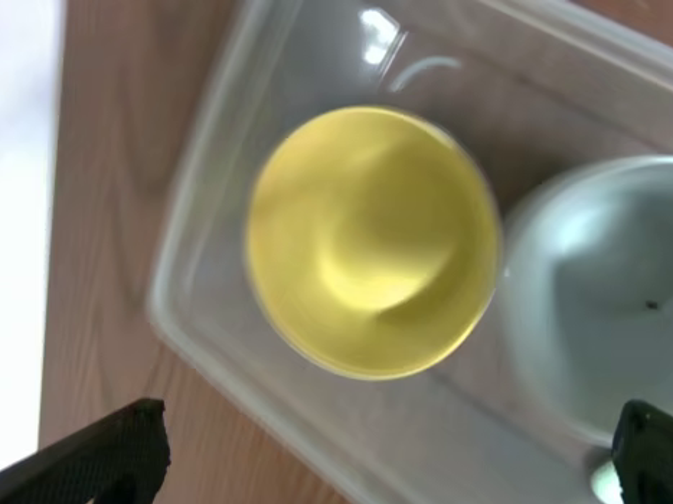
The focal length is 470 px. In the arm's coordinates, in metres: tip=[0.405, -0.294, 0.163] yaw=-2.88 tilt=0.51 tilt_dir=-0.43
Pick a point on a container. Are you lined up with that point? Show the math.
Container: pixel (558, 92)
Going straight down, the gripper lands at: (487, 303)
Gap right in the image ≈ 0.021 m
Gap up in the image ≈ 0.096 m
Image right, in the arm's axes = (cos(yaw), sin(yaw)) = (cos(-2.88), sin(-2.88)) = (-0.966, -0.259)
Image up, in the arm's axes = (-sin(yaw), cos(yaw)) = (0.259, -0.966)
Move = gap right × image right + gap up × image up = 0.021 × (-0.966, -0.259) + 0.096 × (0.259, -0.966) = (0.005, -0.098) m
Target = tip + move = (0.405, -0.294) + (0.005, -0.098) = (0.410, -0.392) m
Distance to move = √(0.005² + (-0.098)²) = 0.098 m
Lined up (within 0.02 m)? 0.098 ≥ 0.02, so no
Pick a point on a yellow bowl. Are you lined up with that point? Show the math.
Yellow bowl: pixel (375, 231)
Going straight down, the gripper lands at: (487, 303)
Gap right in the image ≈ -0.070 m
Gap up in the image ≈ 0.026 m
Image right, in the arm's axes = (cos(yaw), sin(yaw)) = (cos(-2.88), sin(-2.88)) = (-0.966, -0.259)
Image up, in the arm's axes = (-sin(yaw), cos(yaw)) = (0.259, -0.966)
Move = gap right × image right + gap up × image up = -0.070 × (-0.966, -0.259) + 0.026 × (0.259, -0.966) = (0.074, -0.007) m
Target = tip + move = (0.405, -0.294) + (0.074, -0.007) = (0.479, -0.301) m
Distance to move = √(0.074² + (-0.007)²) = 0.074 m
Lined up (within 0.02 m)? 0.074 ≥ 0.02, so no
